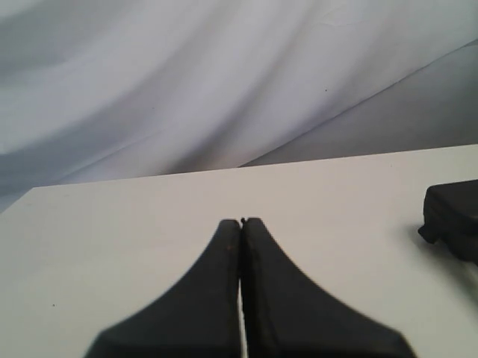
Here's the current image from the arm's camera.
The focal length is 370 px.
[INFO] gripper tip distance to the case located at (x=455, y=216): 367 millimetres
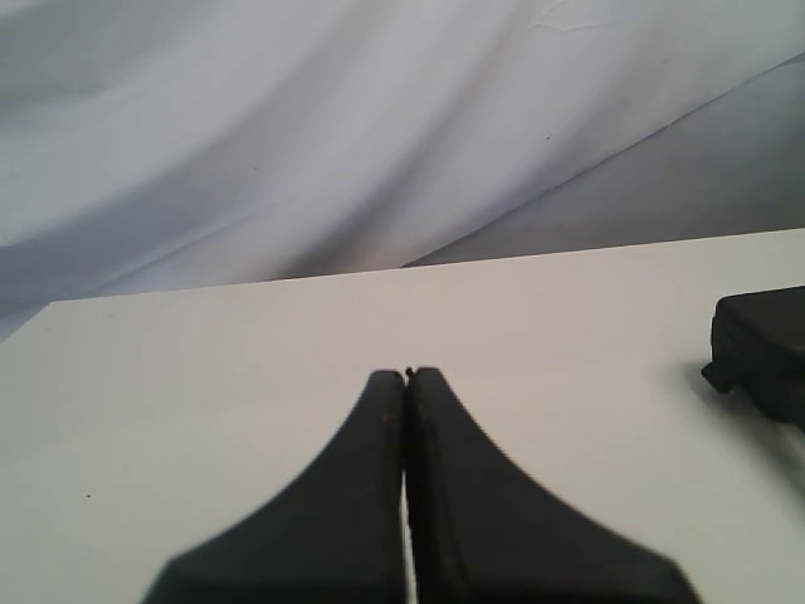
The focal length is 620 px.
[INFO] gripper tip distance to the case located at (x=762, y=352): 363 millimetres
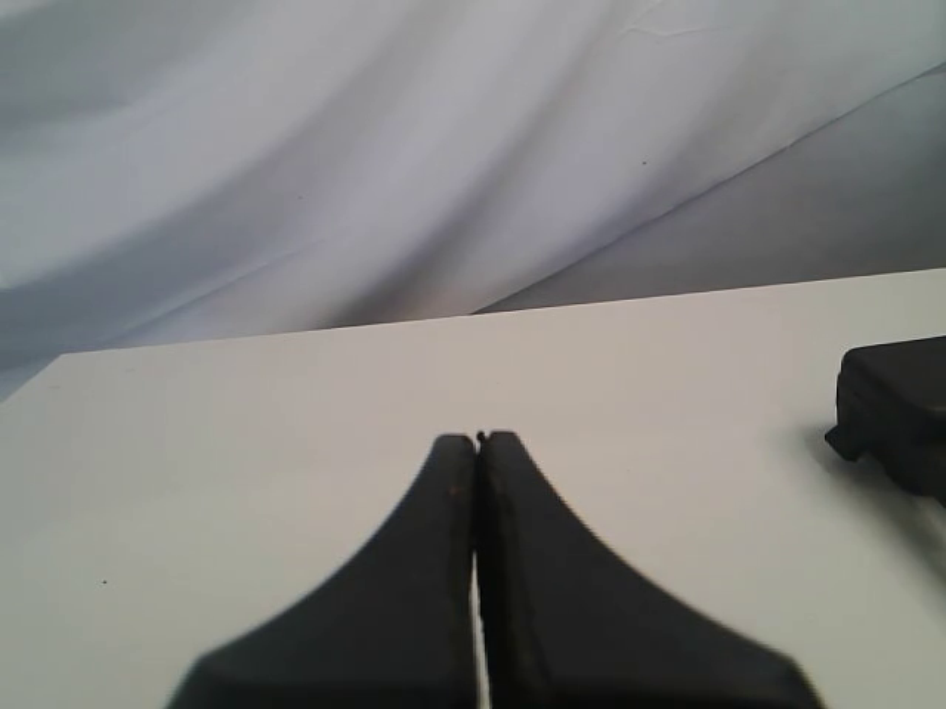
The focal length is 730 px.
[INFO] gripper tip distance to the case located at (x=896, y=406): 365 millimetres
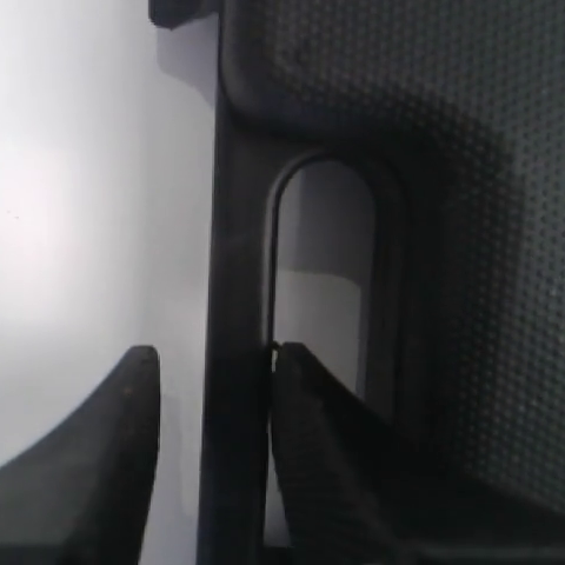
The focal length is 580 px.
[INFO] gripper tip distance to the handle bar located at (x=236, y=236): 36 millimetres
